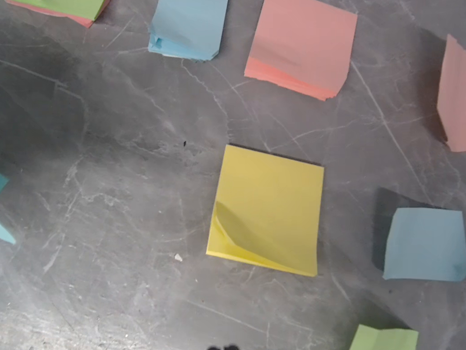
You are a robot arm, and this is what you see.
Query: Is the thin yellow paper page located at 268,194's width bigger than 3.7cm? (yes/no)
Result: yes
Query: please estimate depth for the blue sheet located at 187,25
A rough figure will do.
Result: around 23cm
